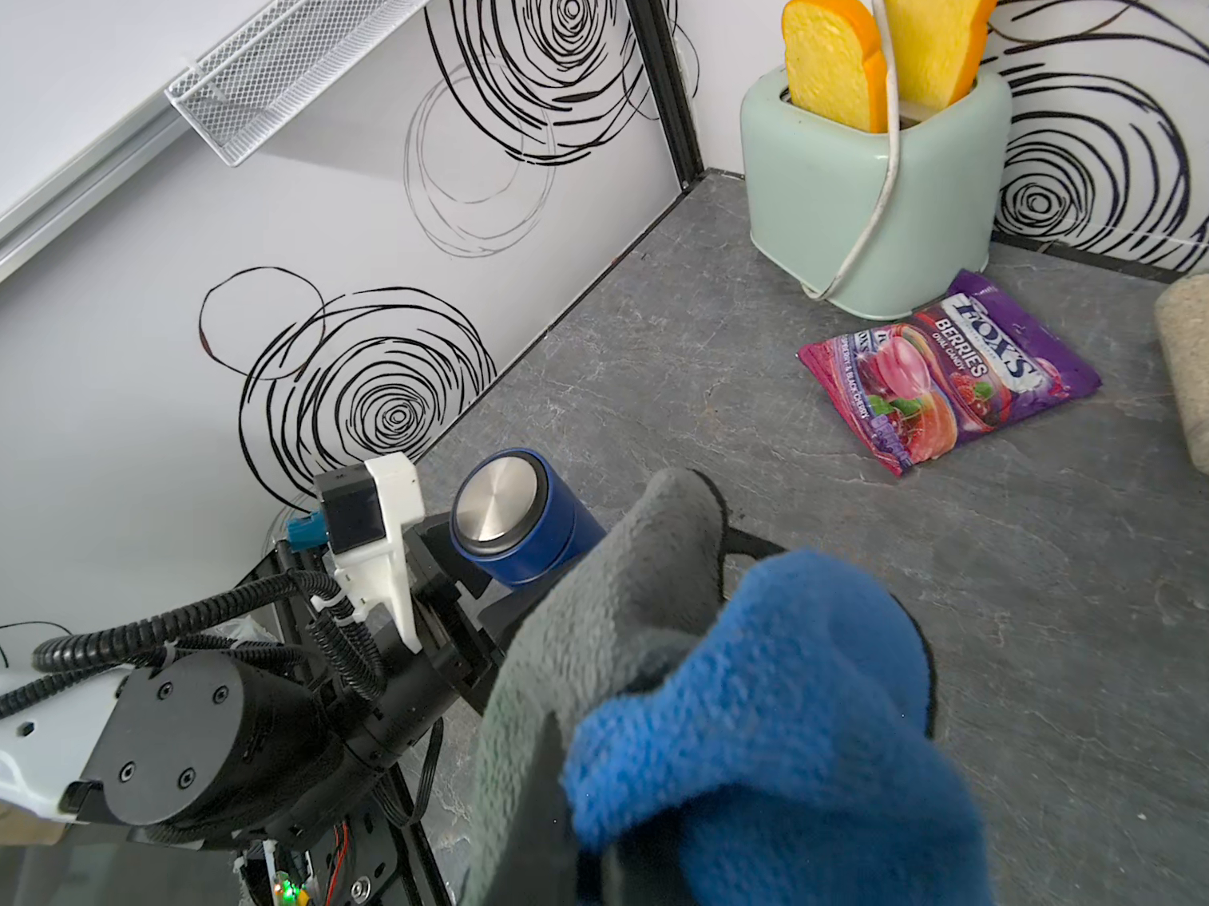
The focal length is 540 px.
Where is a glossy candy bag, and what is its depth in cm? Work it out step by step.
Position in the image: (933, 378)
Endpoints: (920, 308), (981, 435)
Apparent span = sqrt((981 - 920)^2 + (435 - 308)^2) = 141 px
Physical span ≈ 10.6 cm
Distance = focal length * physical span / apparent span = 540 * 10.6 / 141 = 40.6 cm
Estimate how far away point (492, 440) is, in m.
0.640
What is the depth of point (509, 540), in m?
0.244
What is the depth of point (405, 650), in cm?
27.3
